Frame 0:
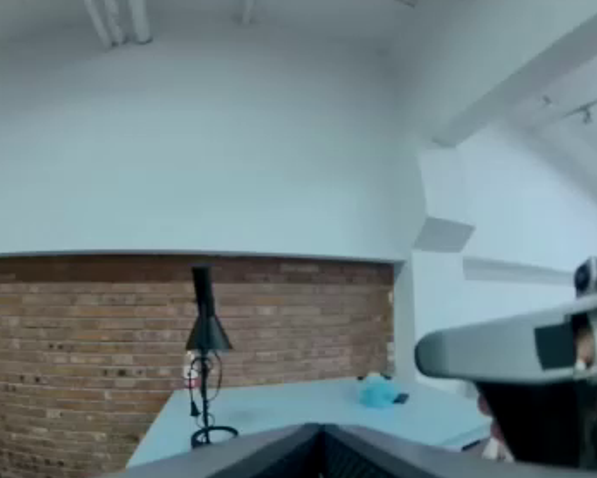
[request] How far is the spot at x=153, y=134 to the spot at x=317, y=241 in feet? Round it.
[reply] 3
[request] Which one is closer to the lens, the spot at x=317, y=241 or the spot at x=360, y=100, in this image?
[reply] spot at x=317, y=241
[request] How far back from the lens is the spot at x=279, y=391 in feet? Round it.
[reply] 3
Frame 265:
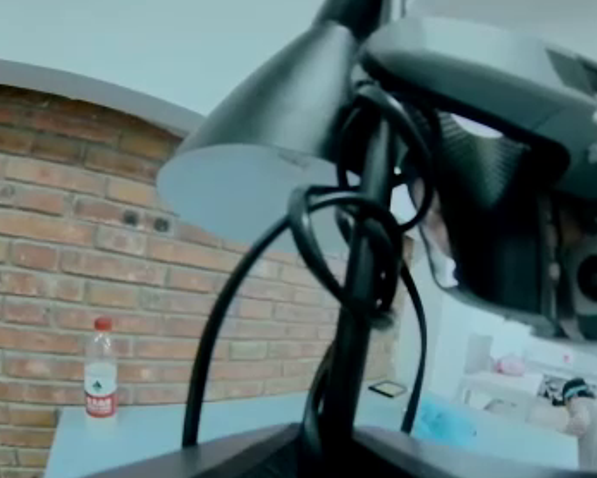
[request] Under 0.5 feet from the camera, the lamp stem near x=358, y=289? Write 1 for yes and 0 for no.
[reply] 1
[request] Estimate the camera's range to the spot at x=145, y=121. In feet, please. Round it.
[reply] 2
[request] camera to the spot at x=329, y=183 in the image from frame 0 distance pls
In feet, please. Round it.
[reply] 5
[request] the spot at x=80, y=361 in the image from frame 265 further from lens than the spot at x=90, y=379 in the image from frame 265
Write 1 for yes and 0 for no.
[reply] 1
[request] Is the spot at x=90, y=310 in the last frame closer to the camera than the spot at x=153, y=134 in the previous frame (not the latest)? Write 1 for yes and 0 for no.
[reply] 1
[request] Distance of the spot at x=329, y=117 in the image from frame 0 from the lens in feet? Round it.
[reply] 5
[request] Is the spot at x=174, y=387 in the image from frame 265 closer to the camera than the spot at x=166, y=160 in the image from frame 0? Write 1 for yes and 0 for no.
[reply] 1
